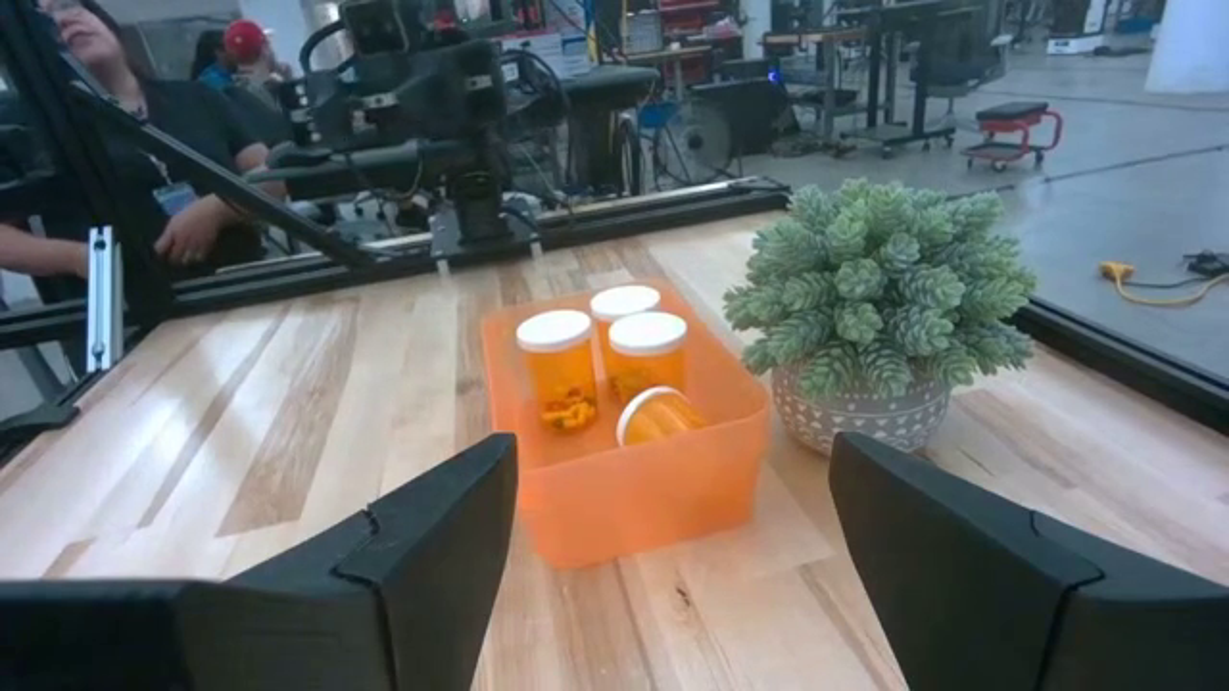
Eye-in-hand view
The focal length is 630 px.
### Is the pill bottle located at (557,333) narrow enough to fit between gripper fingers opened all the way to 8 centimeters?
yes

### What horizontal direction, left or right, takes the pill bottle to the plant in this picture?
right

